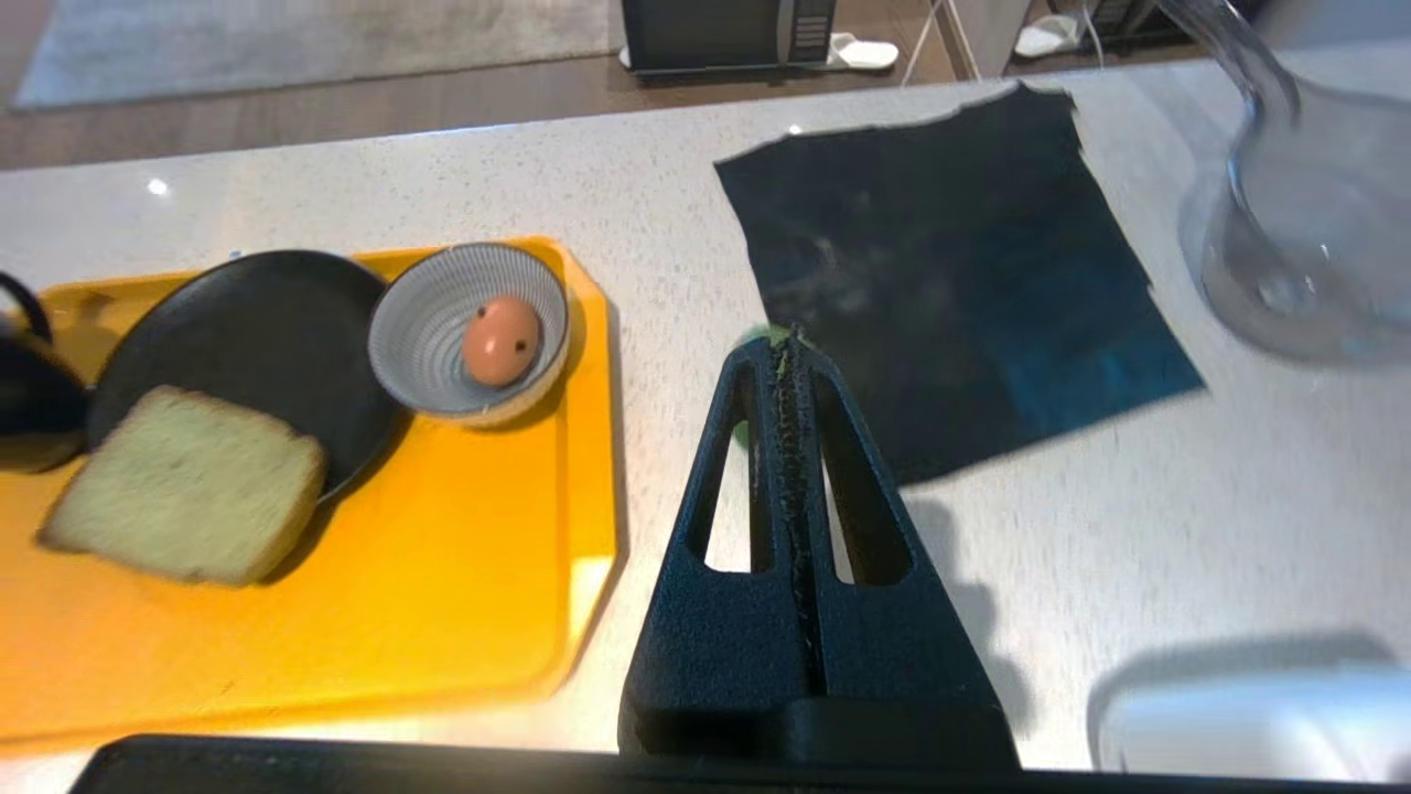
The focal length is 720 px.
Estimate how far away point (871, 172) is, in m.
0.51
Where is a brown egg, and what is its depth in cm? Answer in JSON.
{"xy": [497, 349], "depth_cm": 41.3}
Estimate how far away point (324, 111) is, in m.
1.70
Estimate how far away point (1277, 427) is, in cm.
41.8
